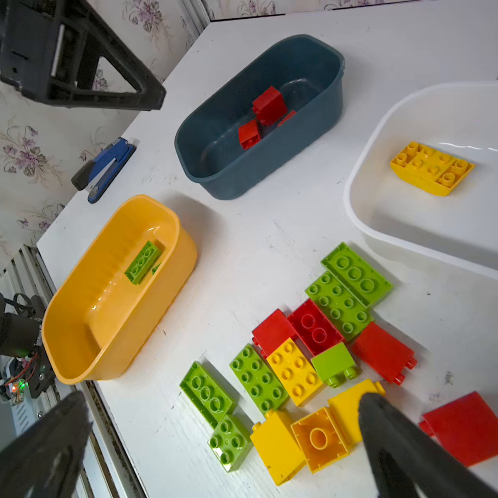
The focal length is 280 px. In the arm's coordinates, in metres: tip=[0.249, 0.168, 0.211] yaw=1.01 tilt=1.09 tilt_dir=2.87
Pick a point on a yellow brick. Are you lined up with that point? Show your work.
Yellow brick: pixel (294, 370)
Going straight down, the gripper lands at: (318, 418)
Gap right in the image ~ -0.019 m
Gap up in the image ~ 0.038 m
Image right, in the arm's axes = (cos(yaw), sin(yaw)) = (cos(1.01), sin(1.01)) = (0.532, 0.847)
Image up, in the arm's axes = (-sin(yaw), cos(yaw)) = (-0.847, 0.532)
Move = gap right * image right + gap up * image up = -0.019 * (0.532, 0.847) + 0.038 * (-0.847, 0.532) = (-0.042, 0.004) m
New position = tip + move = (0.249, 0.168) + (-0.042, 0.004) = (0.207, 0.172) m
Distance to move = sqrt((-0.042)**2 + 0.004**2) = 0.042 m
Lined up (within 0.02 m)? 0.042 >= 0.02, so no
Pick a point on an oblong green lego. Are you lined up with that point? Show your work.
Oblong green lego: pixel (266, 391)
Going straight down, the gripper lands at: (318, 418)
Gap right in the image ~ -0.051 m
Gap up in the image ~ 0.023 m
Image right, in the arm's axes = (cos(yaw), sin(yaw)) = (cos(1.01), sin(1.01)) = (0.532, 0.847)
Image up, in the arm's axes = (-sin(yaw), cos(yaw)) = (-0.847, 0.532)
Move = gap right * image right + gap up * image up = -0.051 * (0.532, 0.847) + 0.023 * (-0.847, 0.532) = (-0.047, -0.031) m
New position = tip + move = (0.249, 0.168) + (-0.047, -0.031) = (0.202, 0.137) m
Distance to move = sqrt((-0.047)**2 + (-0.031)**2) = 0.056 m
Lined up (within 0.02 m)? 0.056 >= 0.02, so no
